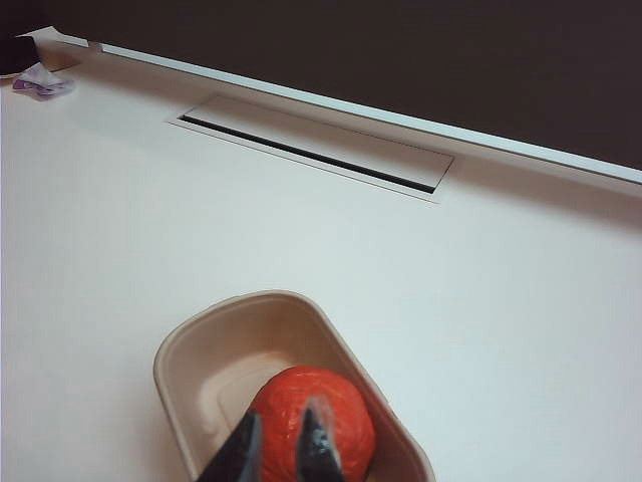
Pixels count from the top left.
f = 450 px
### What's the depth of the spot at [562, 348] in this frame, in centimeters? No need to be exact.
36 centimeters

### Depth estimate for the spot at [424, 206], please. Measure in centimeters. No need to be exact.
50 centimeters

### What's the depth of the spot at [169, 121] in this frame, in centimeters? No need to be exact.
65 centimeters

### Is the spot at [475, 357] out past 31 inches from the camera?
nope

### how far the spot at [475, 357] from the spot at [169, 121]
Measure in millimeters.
516 millimeters

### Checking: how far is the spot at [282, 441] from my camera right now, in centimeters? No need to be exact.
23 centimeters

